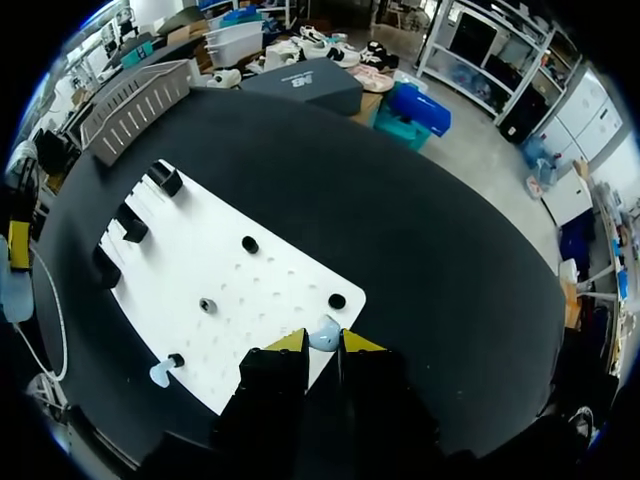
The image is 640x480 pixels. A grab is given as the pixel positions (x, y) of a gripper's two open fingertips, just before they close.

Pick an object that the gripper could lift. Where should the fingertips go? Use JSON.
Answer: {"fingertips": [[161, 213], [197, 170]]}

